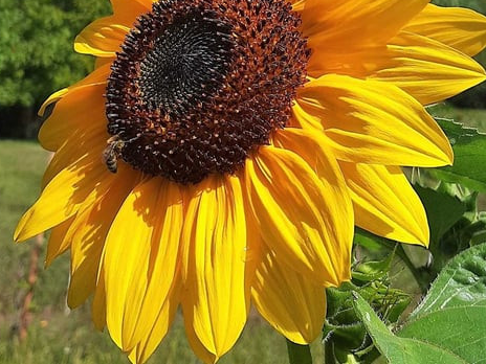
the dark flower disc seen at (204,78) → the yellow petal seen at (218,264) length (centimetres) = 8.3
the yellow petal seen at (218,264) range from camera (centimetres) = 38.5
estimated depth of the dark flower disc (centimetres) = 43.2
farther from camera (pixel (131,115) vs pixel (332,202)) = pixel (131,115)
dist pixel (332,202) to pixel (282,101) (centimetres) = 5.1
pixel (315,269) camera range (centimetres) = 36.9
